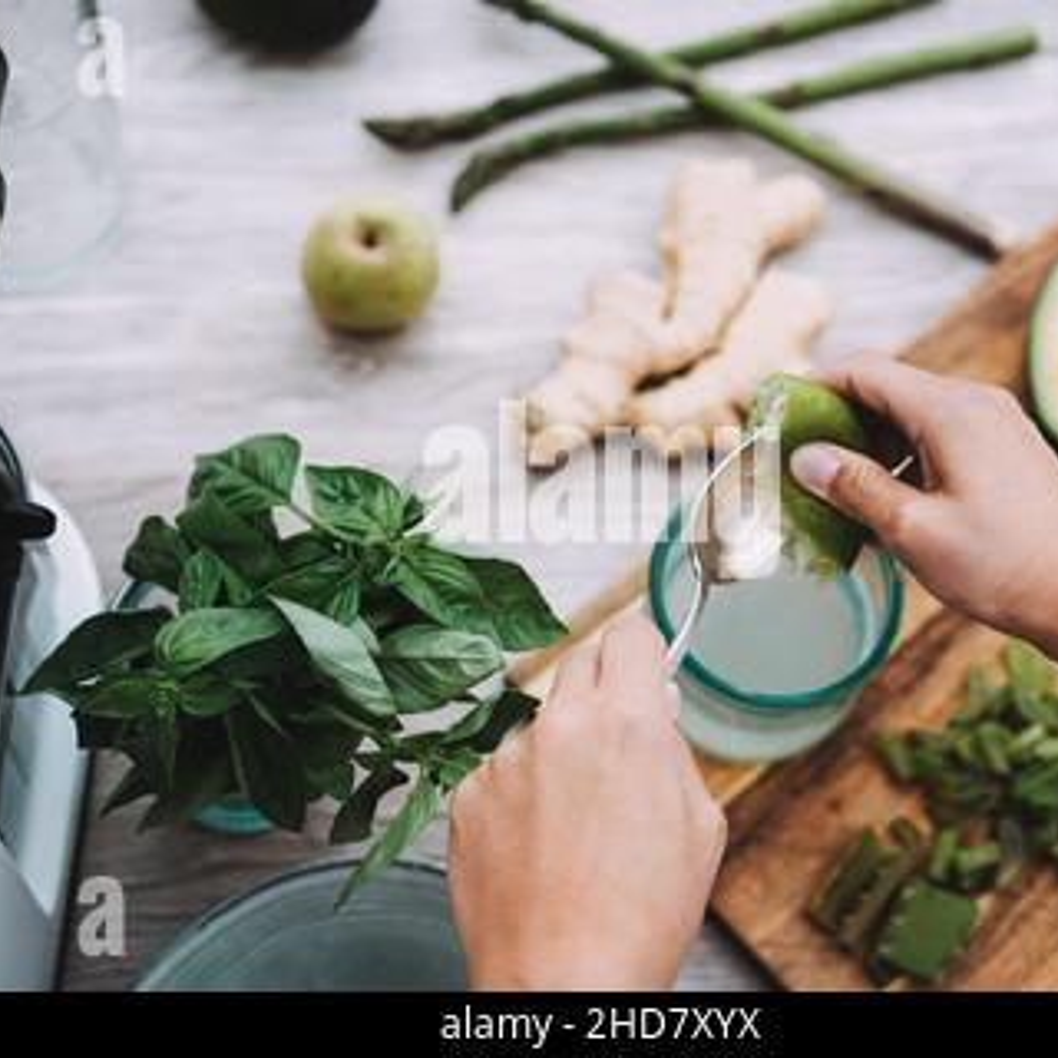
1. Which one is farther, camera-wise: the asparagus spear @ (778,97) or the metal spoon @ (712,547)?
The asparagus spear.
2. Which one is farther, camera-wise: the drinking glass @ (775,649) or the spot at (573,821)?
The drinking glass @ (775,649).
3. Quick sanity check: the spot at (943,332) more than 700 mm out from the camera? (yes/no)
Yes.
4. What's the camera depth reading for the spot at (44,755)?
954 mm.
5. Quick one: depth of the spot at (490,279)?
1085 mm.
6. Please give distance of the drinking glass @ (775,649) from the metal spoon @ (712,547).
65 mm.
7. How much is the distance from the spot at (44,755) to the spot at (943,332)?
385 mm.
